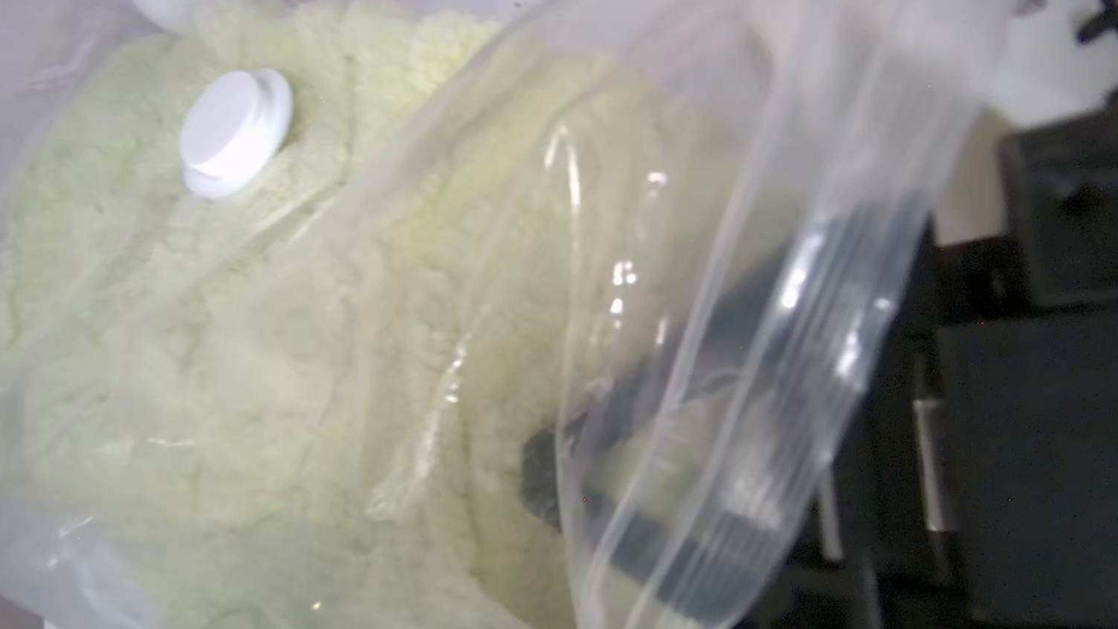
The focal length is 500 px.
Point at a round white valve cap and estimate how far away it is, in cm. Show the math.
Position in the image: (240, 113)
Edges: (186, 184), (280, 74)
Span in the image = sqrt((280 - 186)^2 + (184 - 74)^2) = 145 px
True span: about 5.0 cm
Distance from the camera = focal length * true span / span in the image = 500 * 5.0 / 145 = 17.2 cm
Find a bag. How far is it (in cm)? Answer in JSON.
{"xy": [433, 240], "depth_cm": 15.3}
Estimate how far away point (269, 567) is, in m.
0.15
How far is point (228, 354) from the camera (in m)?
0.16
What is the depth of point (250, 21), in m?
0.20
